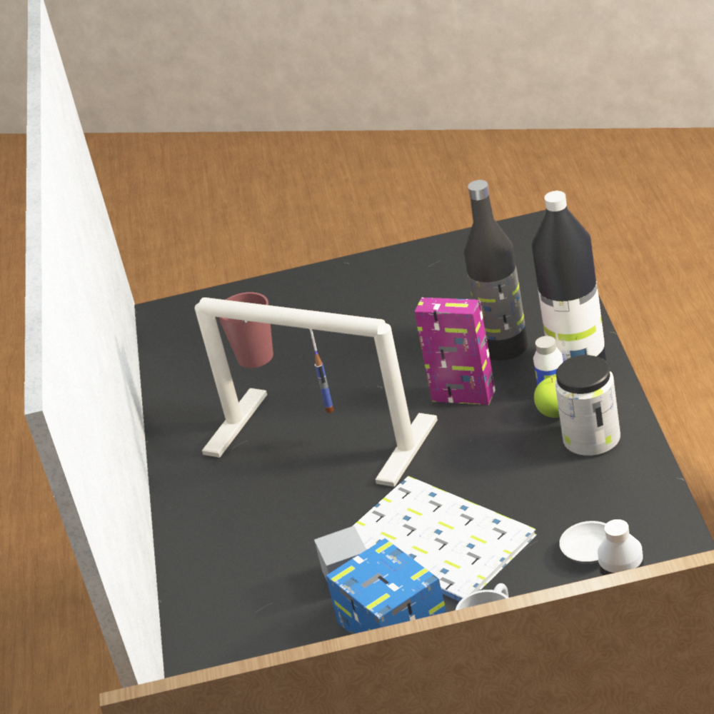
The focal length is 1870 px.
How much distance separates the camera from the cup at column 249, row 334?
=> 2.81 m
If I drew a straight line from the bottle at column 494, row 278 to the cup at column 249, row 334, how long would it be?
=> 0.39 m
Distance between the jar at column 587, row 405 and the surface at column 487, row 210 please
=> 0.35 m
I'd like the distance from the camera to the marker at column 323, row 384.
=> 2.79 m
